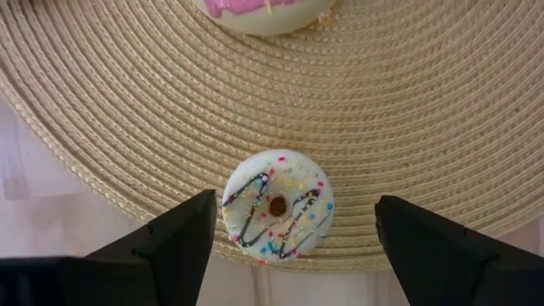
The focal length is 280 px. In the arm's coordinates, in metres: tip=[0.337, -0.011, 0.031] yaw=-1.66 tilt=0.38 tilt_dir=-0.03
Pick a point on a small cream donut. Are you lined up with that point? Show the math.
Small cream donut: at (278, 204)
Where the gripper would land: (299, 203)
Offset right in the picture: about -0.009 m
Offset up in the picture: about -0.002 m
Picture right, in the arm's axes = (cos(yaw), sin(yaw)) = (cos(-1.66), sin(-1.66)) = (-0.089, -0.996)
Picture up, in the arm's axes = (-sin(yaw), cos(yaw)) = (0.996, -0.089)
Move = offset right * picture right + offset up * picture up = -0.009 * (-0.089, -0.996) + (-0.002) * (0.996, -0.089) = (-0.001, 0.009) m
New position = tip + move = (0.337, -0.011) + (-0.001, 0.009) = (0.336, -0.002) m
Length of the move = sqrt((-0.001)^2 + 0.009^2) = 0.009 m
Lined up (within 0.02 m)? 0.009 < 0.02, so yes
